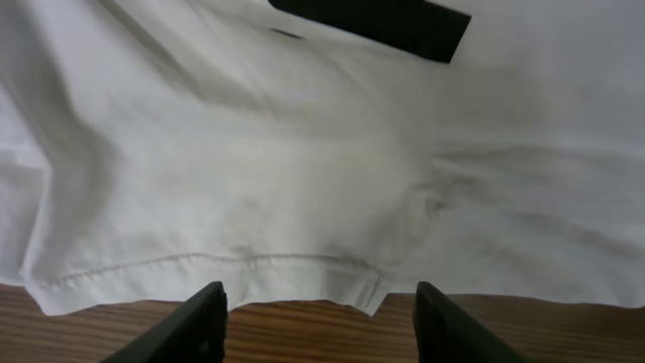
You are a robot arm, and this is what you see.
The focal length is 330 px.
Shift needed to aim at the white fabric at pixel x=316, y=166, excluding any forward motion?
0.003 m to the left / 0.008 m up
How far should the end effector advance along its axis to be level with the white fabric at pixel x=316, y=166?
0.079 m
